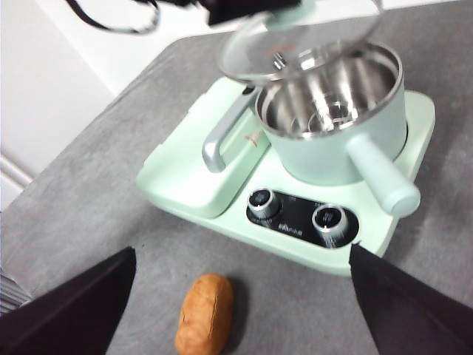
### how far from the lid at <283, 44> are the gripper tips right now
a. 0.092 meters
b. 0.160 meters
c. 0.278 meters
c. 0.278 meters

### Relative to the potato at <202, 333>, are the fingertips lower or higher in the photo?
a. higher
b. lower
a. higher

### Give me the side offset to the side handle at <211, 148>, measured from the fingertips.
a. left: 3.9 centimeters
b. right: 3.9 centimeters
a. left: 3.9 centimeters

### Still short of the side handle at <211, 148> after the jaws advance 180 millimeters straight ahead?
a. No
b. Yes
b. Yes

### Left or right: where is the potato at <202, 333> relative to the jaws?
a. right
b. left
b. left

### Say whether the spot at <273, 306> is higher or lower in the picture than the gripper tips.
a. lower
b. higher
a. lower

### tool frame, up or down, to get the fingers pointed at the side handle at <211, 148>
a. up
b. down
b. down

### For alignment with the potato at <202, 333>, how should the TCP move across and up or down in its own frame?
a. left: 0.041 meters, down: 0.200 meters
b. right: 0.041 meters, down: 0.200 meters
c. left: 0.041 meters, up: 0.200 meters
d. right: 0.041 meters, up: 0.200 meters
a. left: 0.041 meters, down: 0.200 meters

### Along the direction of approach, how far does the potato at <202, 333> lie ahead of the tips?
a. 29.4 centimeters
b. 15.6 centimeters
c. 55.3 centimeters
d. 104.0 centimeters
b. 15.6 centimeters

